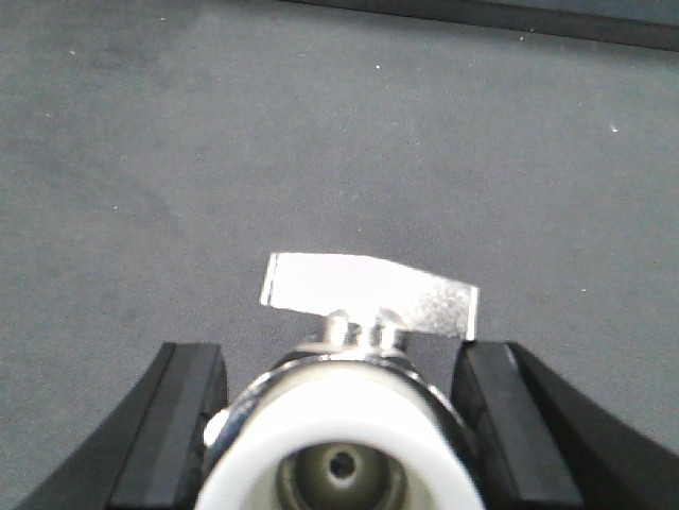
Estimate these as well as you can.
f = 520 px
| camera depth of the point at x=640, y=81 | 75.7 centimetres |
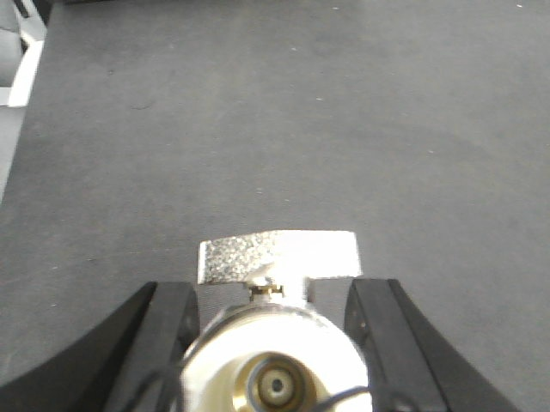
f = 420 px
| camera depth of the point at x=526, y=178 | 53.1 centimetres |
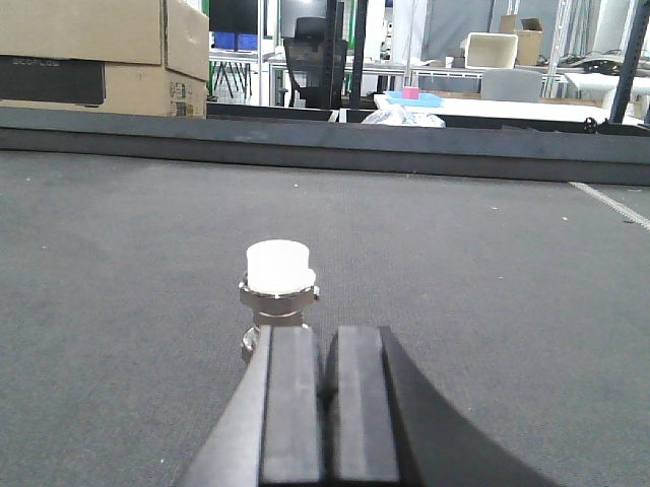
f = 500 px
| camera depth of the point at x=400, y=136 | 92.8 centimetres |
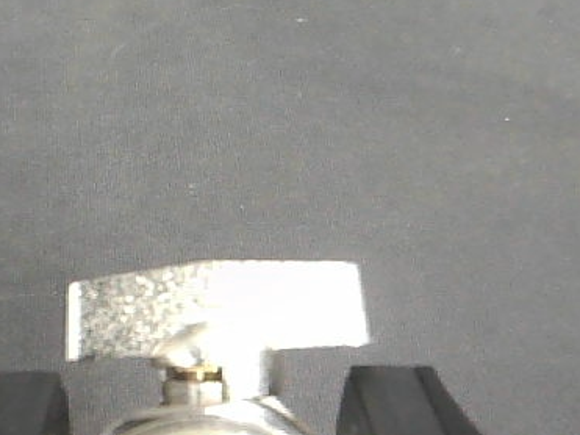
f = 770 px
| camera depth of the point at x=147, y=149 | 54.5 centimetres |
